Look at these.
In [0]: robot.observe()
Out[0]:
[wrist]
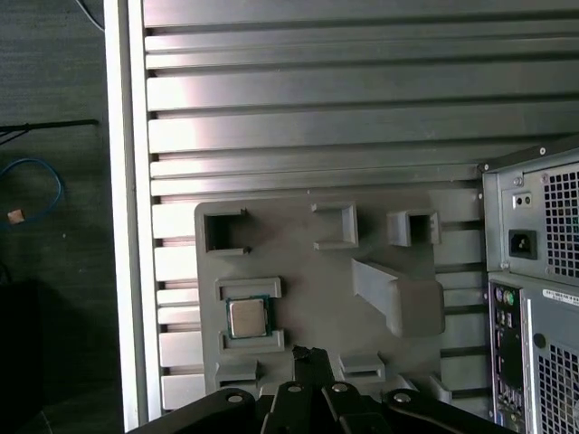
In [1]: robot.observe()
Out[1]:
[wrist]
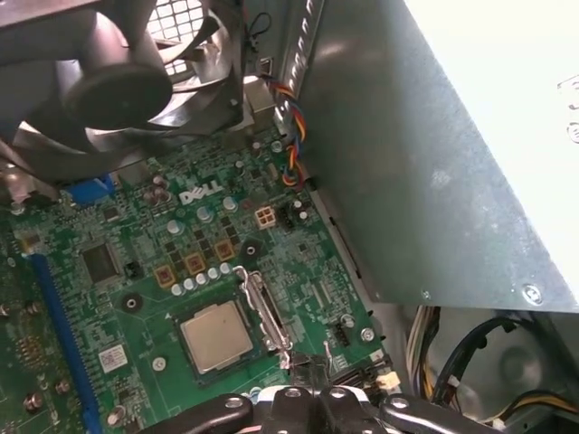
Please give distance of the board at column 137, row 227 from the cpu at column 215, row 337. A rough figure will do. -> approximately 0.08 meters
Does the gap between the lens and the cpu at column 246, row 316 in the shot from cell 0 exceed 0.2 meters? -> yes
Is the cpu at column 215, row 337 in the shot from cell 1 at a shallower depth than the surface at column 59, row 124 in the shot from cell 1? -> no
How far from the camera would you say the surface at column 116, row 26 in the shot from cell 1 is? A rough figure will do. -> approximately 0.10 meters
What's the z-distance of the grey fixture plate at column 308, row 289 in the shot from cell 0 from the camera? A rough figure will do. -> approximately 0.33 meters
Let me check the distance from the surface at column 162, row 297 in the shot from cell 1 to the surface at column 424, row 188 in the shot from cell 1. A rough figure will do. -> approximately 0.16 meters
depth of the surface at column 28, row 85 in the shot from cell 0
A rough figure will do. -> approximately 1.19 meters
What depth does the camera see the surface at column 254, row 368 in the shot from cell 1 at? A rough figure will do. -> approximately 0.21 meters
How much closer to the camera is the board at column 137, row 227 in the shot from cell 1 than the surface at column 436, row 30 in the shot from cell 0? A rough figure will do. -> 0.13 meters
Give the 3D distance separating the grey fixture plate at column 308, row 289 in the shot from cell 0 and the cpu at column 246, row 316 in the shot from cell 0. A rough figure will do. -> approximately 0.06 meters
